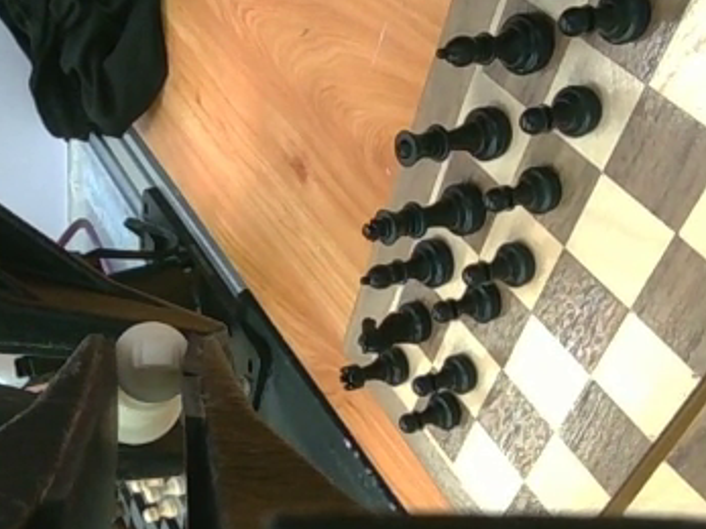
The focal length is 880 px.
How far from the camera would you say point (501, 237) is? It's roughly 326mm from the lens.
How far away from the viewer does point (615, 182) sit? Maybe 278mm.
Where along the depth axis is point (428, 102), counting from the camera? I'd estimate 342mm.
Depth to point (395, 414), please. I'd say 410mm.
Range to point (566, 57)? 282mm from the camera.
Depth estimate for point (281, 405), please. About 565mm from the camera.
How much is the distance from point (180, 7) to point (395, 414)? It's about 320mm.
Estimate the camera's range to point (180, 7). 573mm or so.
